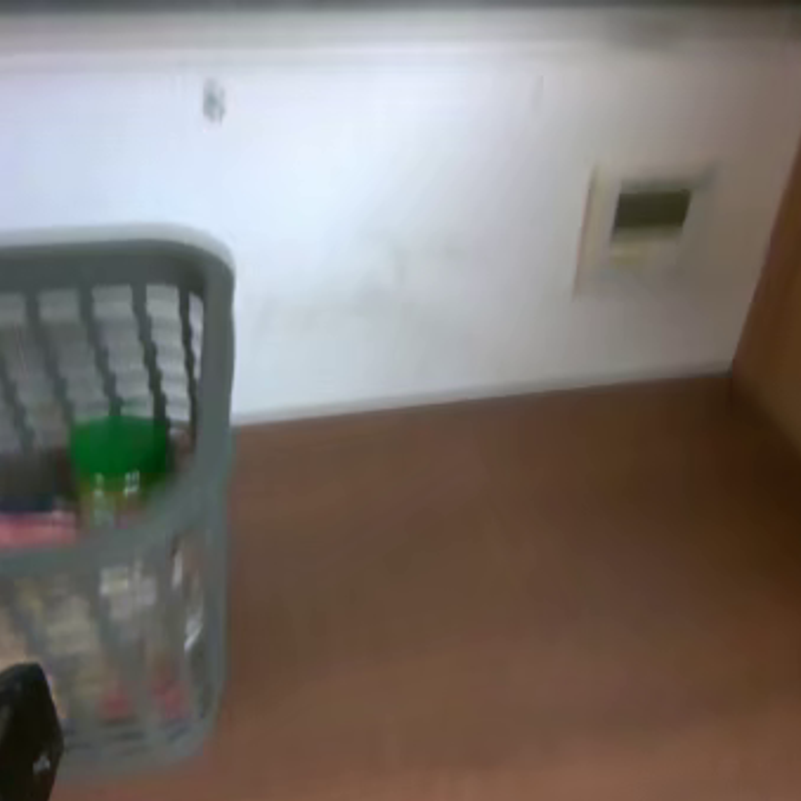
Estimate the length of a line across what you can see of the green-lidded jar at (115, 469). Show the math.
Real size ≈ 7.0 cm
Edges: (73, 477), (168, 461)
Size in the image = √((168 − 73)² + (477 − 461)²) = 96 px
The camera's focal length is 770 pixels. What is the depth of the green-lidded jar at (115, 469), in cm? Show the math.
Depth = focal length × real size ÷ size in the image = 770 × 7.0 ÷ 96 = 56.1 cm
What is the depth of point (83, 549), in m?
0.341
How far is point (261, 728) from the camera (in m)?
0.565
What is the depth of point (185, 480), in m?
0.374
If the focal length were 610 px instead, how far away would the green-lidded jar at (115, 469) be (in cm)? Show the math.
Depth = focal length × real size ÷ size in the image = 610 × 7.0 ÷ 96 = 44.5 cm
